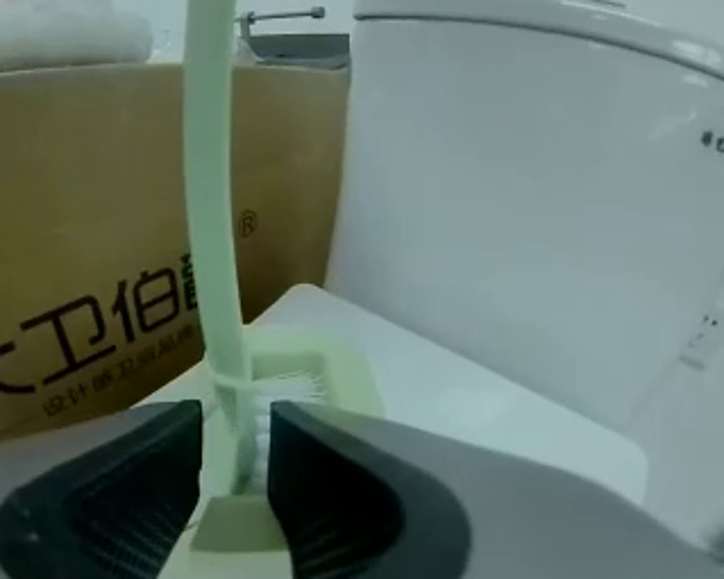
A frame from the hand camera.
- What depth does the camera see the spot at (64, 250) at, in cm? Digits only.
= 21.8
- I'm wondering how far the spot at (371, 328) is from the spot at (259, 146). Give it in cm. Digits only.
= 24.7
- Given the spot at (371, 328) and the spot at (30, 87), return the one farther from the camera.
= spot at (371, 328)
